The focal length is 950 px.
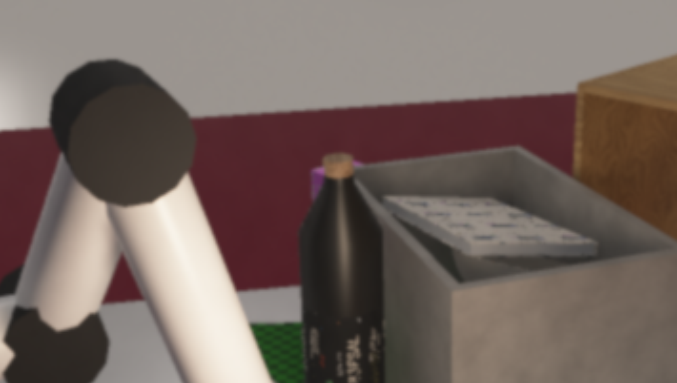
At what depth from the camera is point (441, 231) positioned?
1.06 metres

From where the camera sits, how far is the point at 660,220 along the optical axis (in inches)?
53.34

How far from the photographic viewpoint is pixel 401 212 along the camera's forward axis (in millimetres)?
1160

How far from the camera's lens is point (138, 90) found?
23.48 inches

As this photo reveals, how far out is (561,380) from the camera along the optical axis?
94.7 centimetres

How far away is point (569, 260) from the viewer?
1.17 meters

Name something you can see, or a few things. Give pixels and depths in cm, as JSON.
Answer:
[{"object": "book", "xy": [487, 227], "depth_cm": 107.9}]

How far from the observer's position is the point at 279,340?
4.099ft

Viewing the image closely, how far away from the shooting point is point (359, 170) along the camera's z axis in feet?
3.99
